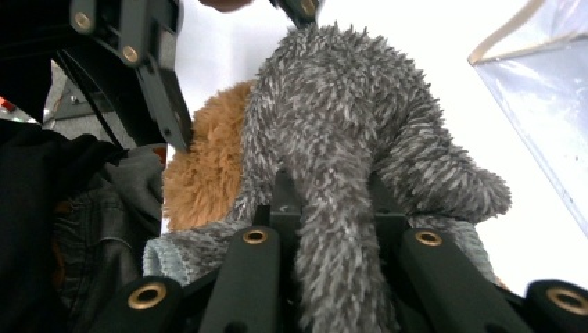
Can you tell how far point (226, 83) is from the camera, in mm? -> Around 318 millimeters.
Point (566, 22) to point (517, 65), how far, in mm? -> Around 80 millimeters.
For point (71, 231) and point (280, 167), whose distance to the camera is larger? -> Point (71, 231).
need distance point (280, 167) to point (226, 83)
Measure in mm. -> Around 249 millimeters.
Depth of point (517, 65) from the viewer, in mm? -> Around 293 millimeters.
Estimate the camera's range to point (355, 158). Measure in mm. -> Around 84 millimeters.
